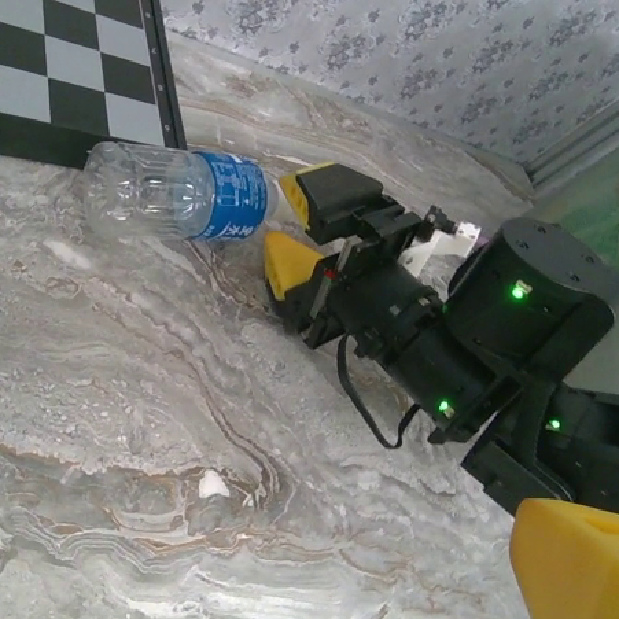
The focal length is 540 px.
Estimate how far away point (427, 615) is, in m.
0.382
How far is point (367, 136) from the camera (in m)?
0.607
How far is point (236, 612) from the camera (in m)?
0.318
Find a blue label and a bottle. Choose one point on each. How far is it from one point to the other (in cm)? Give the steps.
Blue label: at (242, 192), depth ≈ 37.8 cm
Bottle: at (144, 191), depth ≈ 34.2 cm
Difference in the image plane ≈ 6.3 cm
Depth difference = 37.8 - 34.2 = 3.6 cm
Distance = √(difference in the image plane² + depth difference²) = √(6.3² + 3.6²) = 7.3 cm
